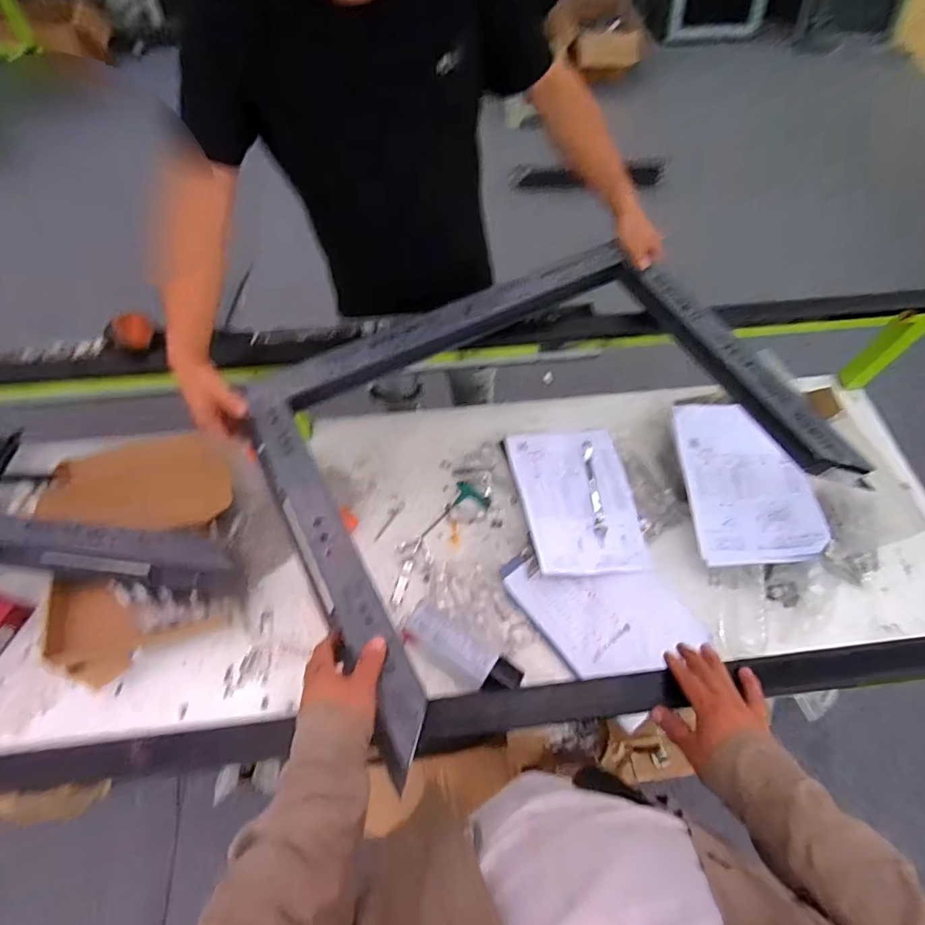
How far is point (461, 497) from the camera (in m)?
0.92
